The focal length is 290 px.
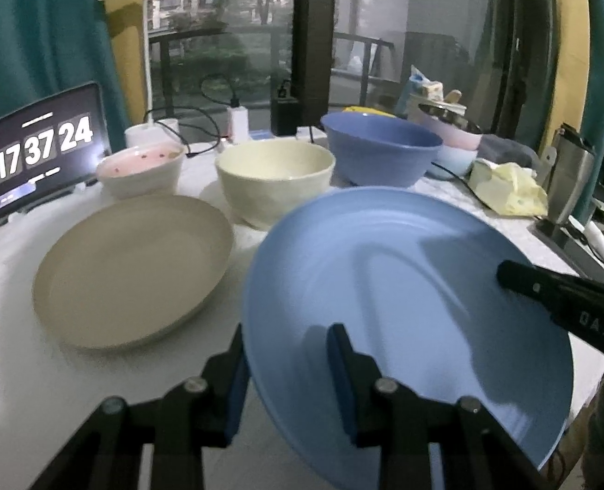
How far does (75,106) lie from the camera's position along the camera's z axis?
1.030 feet

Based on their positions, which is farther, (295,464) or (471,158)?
(471,158)

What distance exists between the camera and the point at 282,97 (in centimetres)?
43.5

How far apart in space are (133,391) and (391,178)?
33.3 cm

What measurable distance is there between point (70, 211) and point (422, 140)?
20.21 inches

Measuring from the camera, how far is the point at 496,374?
113 mm

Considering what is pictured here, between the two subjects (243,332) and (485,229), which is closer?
(243,332)

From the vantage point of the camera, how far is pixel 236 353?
0.301 feet

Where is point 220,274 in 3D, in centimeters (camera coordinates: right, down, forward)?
(-5.9, 2.1, 20.0)

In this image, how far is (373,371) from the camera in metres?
0.09

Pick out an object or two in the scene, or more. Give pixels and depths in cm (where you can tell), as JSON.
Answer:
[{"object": "pink-lined small bowl", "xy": [141, 170]}, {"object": "beige plate", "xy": [129, 269], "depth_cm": 22.0}, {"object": "tablet clock", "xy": [44, 149]}, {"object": "cream bowl", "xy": [275, 181], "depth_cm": 23.1}, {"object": "large blue bowl", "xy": [381, 153], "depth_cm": 29.3}]

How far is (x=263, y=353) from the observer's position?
0.329 feet

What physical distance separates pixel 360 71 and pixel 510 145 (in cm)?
40.6

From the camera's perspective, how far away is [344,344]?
101mm

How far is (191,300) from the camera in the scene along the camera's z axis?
0.657 ft

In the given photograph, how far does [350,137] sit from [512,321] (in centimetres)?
24.2

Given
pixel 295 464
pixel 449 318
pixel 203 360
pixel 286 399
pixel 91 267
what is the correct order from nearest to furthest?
pixel 286 399 < pixel 295 464 < pixel 449 318 < pixel 203 360 < pixel 91 267

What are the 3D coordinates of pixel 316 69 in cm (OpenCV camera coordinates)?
(3.7, -39.0, 54.4)
